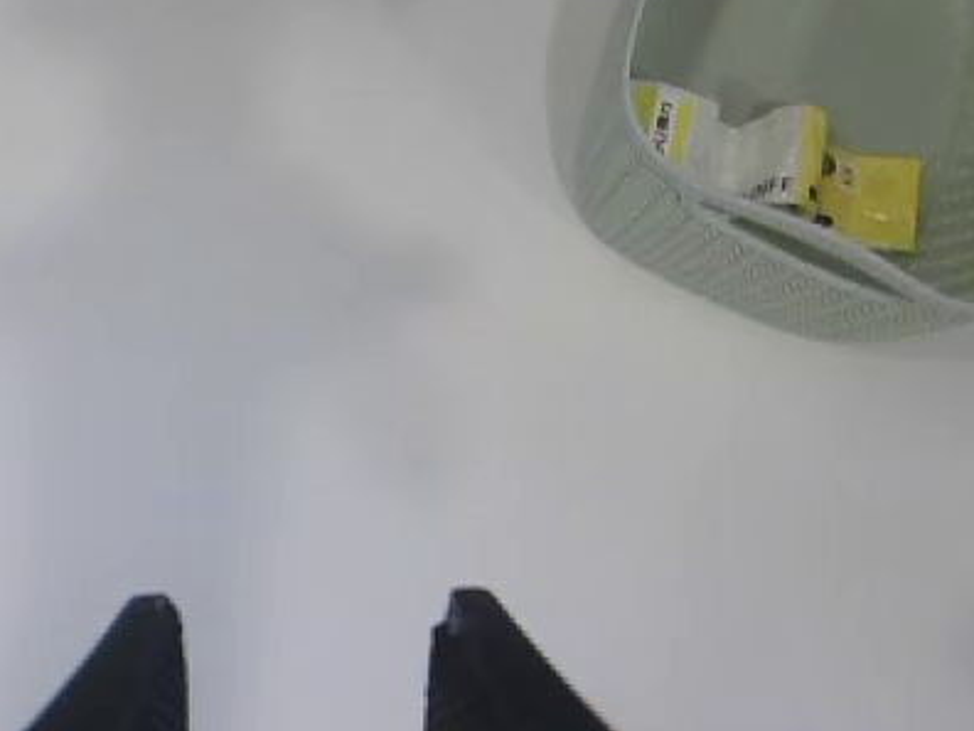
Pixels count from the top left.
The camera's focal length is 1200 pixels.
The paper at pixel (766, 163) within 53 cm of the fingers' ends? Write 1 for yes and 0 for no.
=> 1
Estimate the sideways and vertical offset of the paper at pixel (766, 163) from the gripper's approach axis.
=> 17.3 cm to the right; 3.8 cm down
